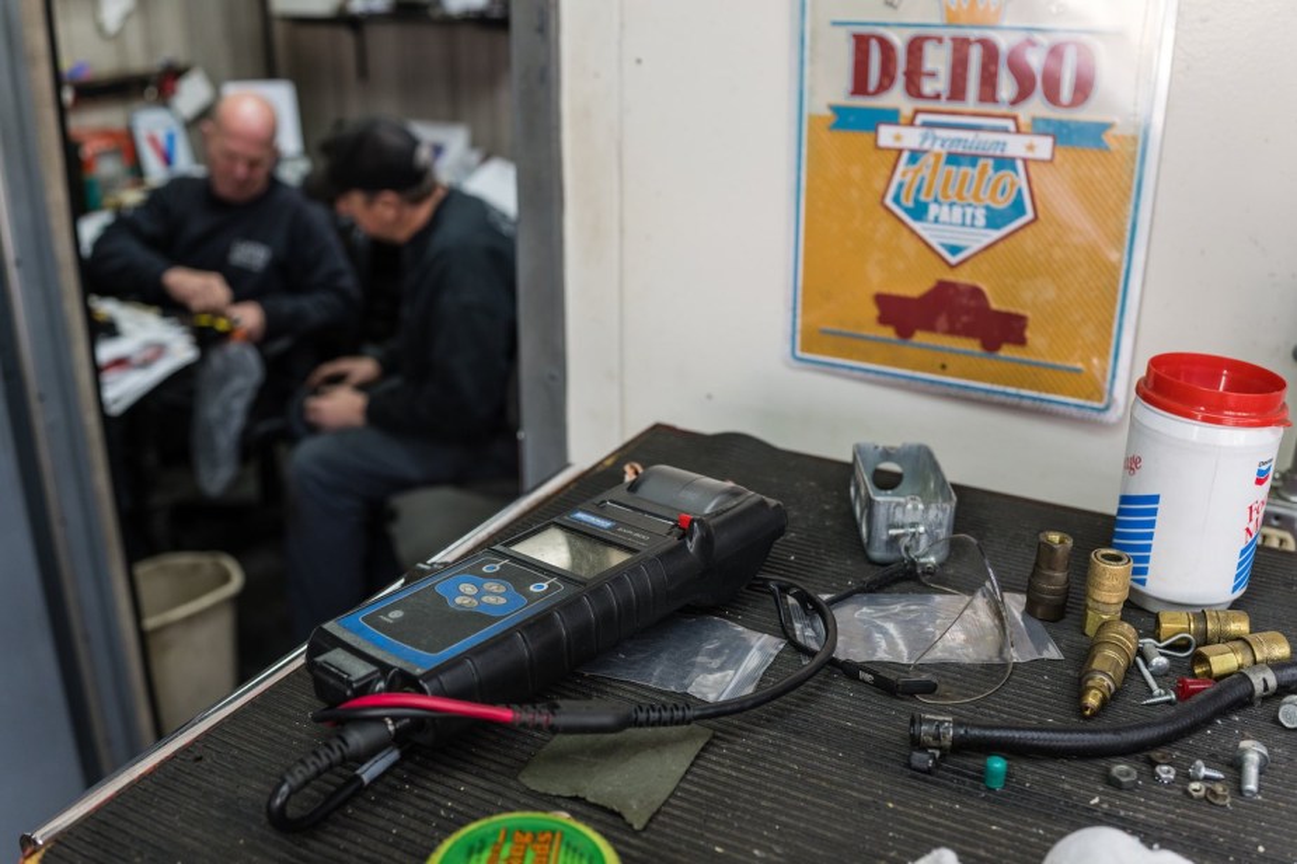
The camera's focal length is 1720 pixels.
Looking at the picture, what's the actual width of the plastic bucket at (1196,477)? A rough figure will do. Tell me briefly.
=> The estimated width of the plastic bucket at (1196,477) is 8 cm.
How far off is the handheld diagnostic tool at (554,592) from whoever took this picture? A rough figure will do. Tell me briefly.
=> The range from the camera to the handheld diagnostic tool at (554,592) is 91 cm.
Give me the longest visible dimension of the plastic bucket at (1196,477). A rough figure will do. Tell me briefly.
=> Along its longest axis, the plastic bucket at (1196,477) measures 14 cm.
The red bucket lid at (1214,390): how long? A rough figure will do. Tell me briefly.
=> Tip to tip, the red bucket lid at (1214,390) measures about 8 cm.
